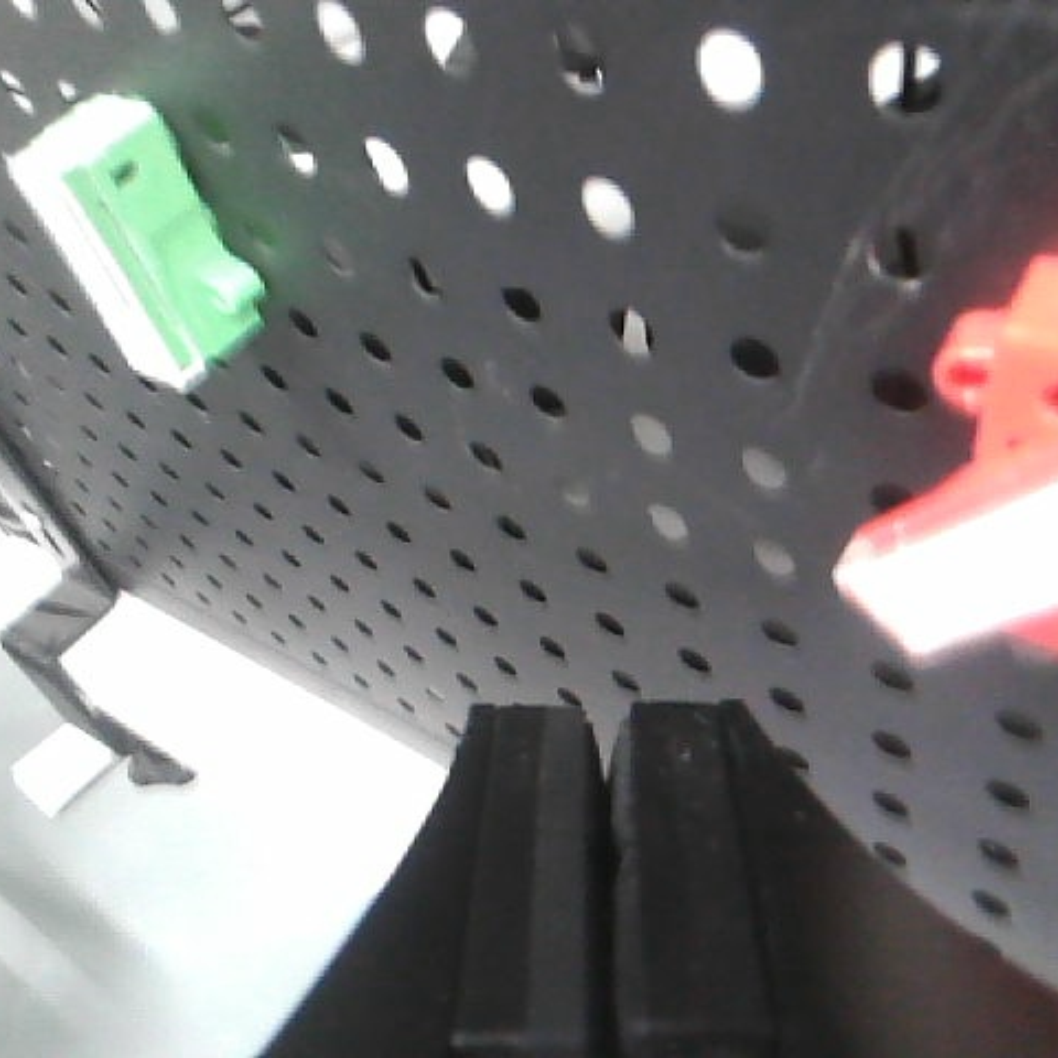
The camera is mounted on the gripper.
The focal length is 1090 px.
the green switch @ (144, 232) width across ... 2.3 cm
